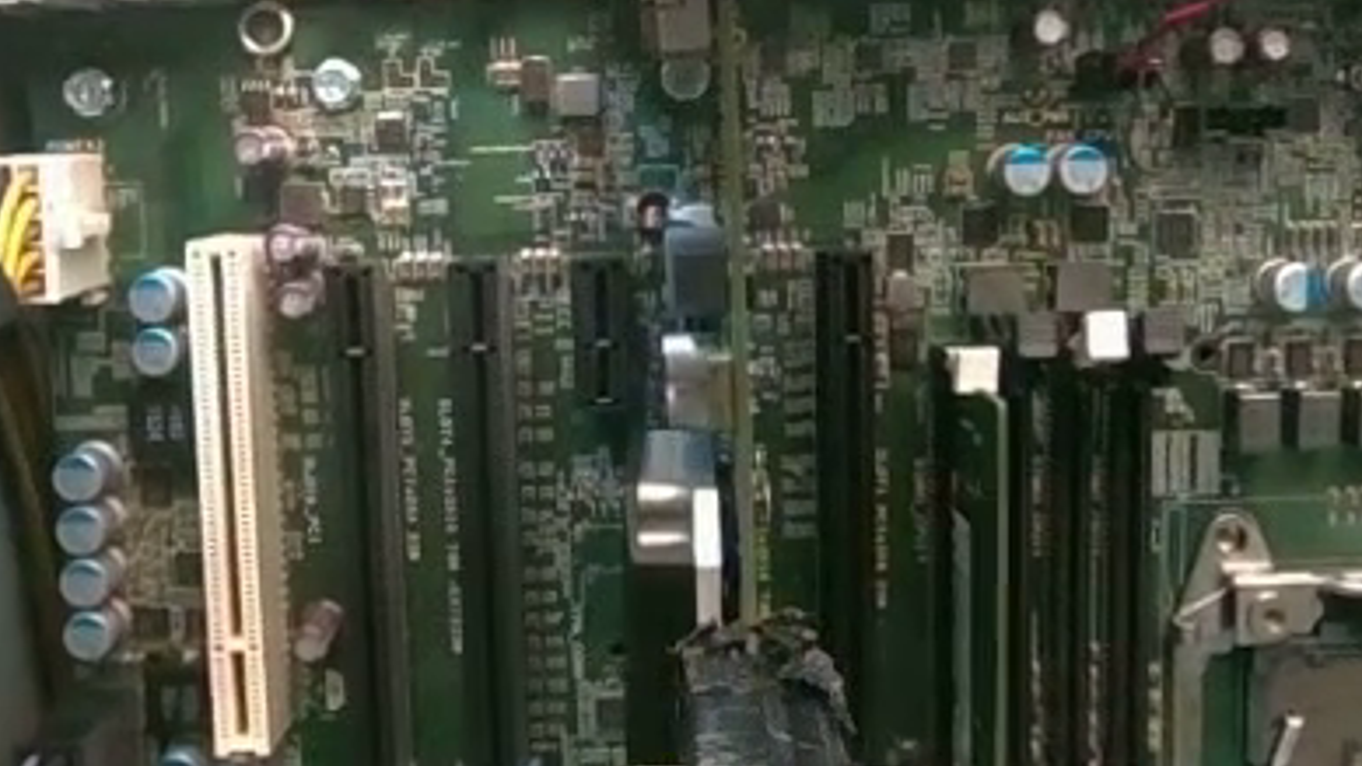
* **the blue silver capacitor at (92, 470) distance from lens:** 9.0 inches
